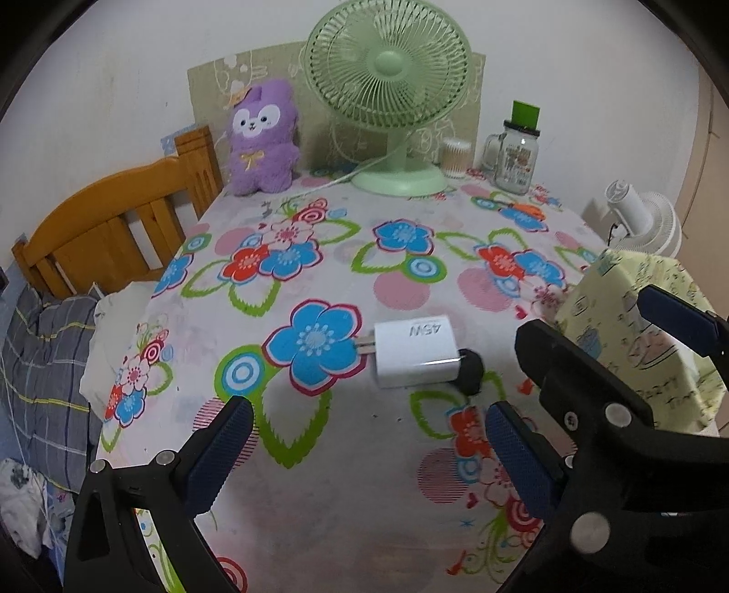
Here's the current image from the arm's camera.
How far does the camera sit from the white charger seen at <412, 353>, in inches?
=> It's about 7.2 inches away.
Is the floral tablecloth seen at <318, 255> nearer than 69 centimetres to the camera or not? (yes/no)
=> Yes.
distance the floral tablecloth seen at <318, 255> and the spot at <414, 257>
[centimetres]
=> That's roughly 10.6 centimetres.
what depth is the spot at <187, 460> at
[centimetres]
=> About 6.5 centimetres from the camera.
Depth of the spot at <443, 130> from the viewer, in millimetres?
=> I'd say 476 millimetres.
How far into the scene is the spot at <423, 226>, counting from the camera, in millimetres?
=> It's roughly 343 millimetres from the lens.
